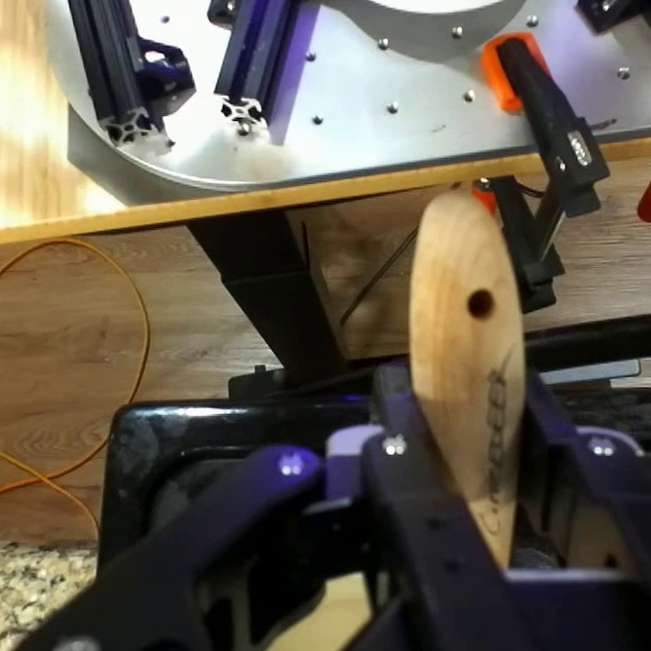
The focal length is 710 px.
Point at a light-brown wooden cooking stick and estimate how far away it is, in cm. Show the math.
Location: (464, 360)
Opposite edges: (411, 381), (525, 376)
Size in the image = sqrt((525 - 411)^2 + (381 - 376)^2) = 114 px
Actual size: about 2.3 cm
Distance from the camera = focal length * actual size / size in the image = 710 * 2.3 / 114 = 14.3 cm
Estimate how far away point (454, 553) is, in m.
0.09
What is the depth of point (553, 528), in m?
0.13
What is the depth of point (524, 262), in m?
0.43
